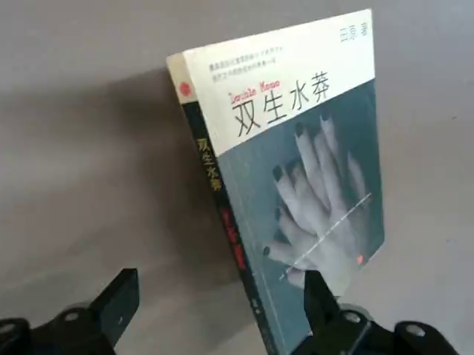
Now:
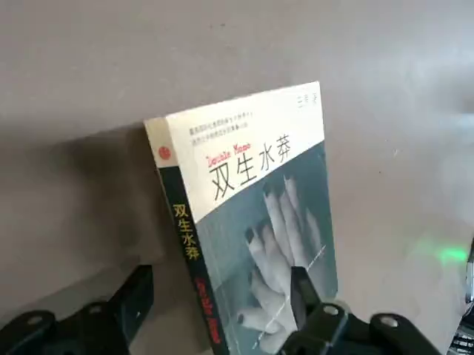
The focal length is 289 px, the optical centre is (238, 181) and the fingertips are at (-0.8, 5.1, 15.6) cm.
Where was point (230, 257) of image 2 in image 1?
[255, 192]
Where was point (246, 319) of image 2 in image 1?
[273, 252]
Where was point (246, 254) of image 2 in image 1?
[273, 191]
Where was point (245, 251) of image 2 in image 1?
[272, 188]
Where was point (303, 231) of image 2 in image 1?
[342, 175]
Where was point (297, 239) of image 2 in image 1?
[334, 182]
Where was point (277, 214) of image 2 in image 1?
[310, 155]
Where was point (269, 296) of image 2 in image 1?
[298, 234]
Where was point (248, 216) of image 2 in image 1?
[276, 154]
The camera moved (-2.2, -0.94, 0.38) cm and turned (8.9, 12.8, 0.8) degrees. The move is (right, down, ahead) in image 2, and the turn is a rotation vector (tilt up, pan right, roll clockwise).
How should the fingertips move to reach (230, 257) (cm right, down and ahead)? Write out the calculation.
Match in image 1: (255, 192)
Lens distortion: small
Without the rotation = (255, 192) rotated by (-8.9, -12.8, -0.8) degrees = (190, 238)
Shift in x = 190 - 230 = -40 px
Pixels from centre = 190 - 238 = -48 px
Depth = (focal length · move right - pixels from centre · move ahead) / shift = (289 · (-2.2) - (-48) · 0.38) / (-40) = (-635.8 - (-18.24)) / (-40) = -617.56 / (-40) = 15.4 cm
Right of the camera = (x - centre x) · depth / focal length = (230 - 238) · 15.4 / 289 = -0.4 cm
Down from the camera = (y - centre y) · depth / focal length = (257 - 181) · 15.4 / 289 = 4.0 cm
Offset = (right, down, depth) - fingertips = (-0.4, 4.0, 15.4) - (-0.8, 5.1, 15.6) = (0.4, -1.1, -0.2) cm
If I closed now, would that point be between the fingertips? yes
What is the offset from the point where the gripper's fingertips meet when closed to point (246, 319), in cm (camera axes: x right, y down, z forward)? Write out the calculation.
Match in image 1: (273, 252)
Lens distortion: small
Without the rotation = (273, 252) rotated by (-8.9, -12.8, -0.8) degrees = (210, 302)
Shift in x = 210 - 246 = -36 px
Pixels from centre = 210 - 238 = -28 px
Depth = (focal length · move right - pixels from centre · move ahead) / shift = (289 · (-2.2) - (-28) · 0.38) / (-36) = (-635.8 - (-10.64)) / (-36) = -625.16 / (-36) = 17.4 cm
Right of the camera = (x - centre x) · depth / focal length = (246 - 238) · 17.4 / 289 = 0.5 cm
Down from the camera = (y - centre y) · depth / focal length = (319 - 181) · 17.4 / 289 = 8.3 cm
Offset = (right, down, depth) - fingertips = (0.5, 8.3, 17.4) - (-0.8, 5.1, 15.6) = (1.3, 3.2, 1.8) cm
If I closed now, would that point be between the fingertips? no
